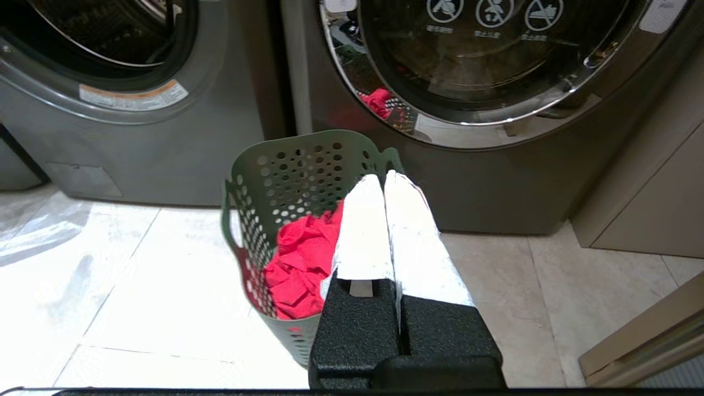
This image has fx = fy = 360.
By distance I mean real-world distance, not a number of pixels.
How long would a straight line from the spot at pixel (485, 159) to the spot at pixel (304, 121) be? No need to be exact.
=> It comes to 38 cm.
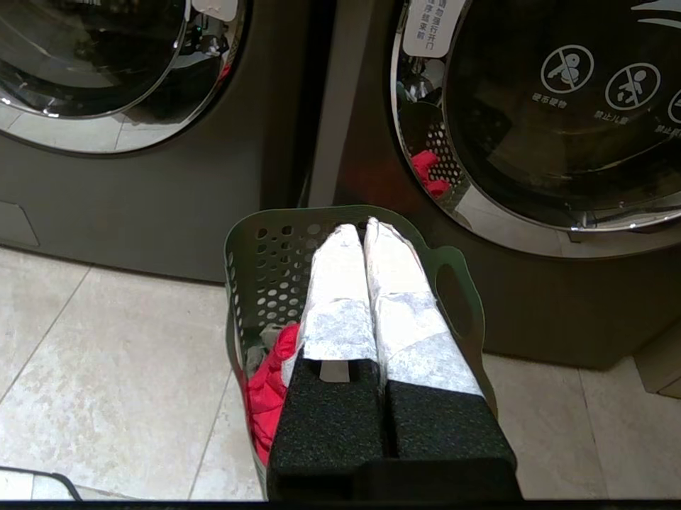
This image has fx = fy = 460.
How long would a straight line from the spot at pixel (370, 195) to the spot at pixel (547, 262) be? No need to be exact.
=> It comes to 29 cm.
